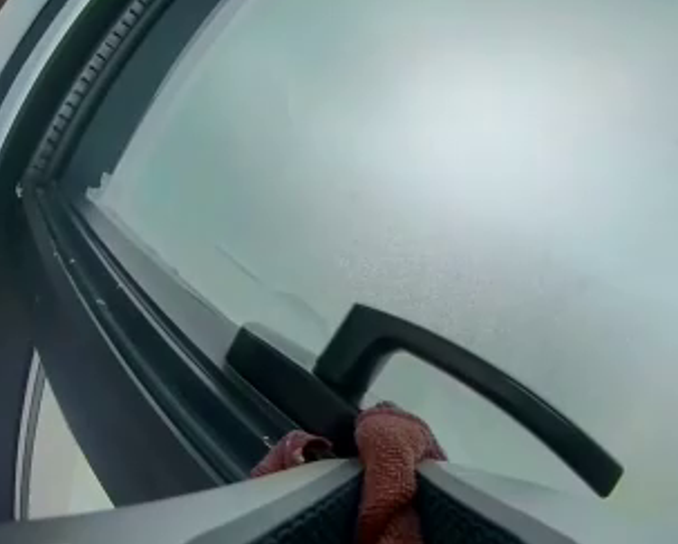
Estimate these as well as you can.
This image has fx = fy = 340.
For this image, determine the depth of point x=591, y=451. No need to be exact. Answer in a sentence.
The z-distance from the camera to point x=591, y=451 is 8 cm.
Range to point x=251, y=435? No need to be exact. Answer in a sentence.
Point x=251, y=435 is at a depth of 13 cm.
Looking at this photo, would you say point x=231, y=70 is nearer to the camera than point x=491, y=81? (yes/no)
No
